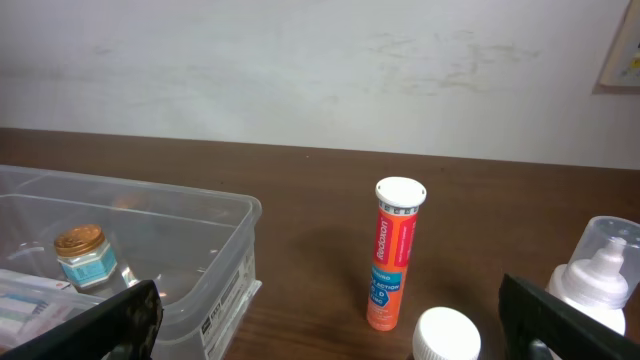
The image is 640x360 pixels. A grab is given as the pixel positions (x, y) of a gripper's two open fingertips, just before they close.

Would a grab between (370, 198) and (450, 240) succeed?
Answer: Yes

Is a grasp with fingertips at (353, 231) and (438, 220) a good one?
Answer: Yes

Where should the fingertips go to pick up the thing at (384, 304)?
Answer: [[358, 216], [435, 230]]

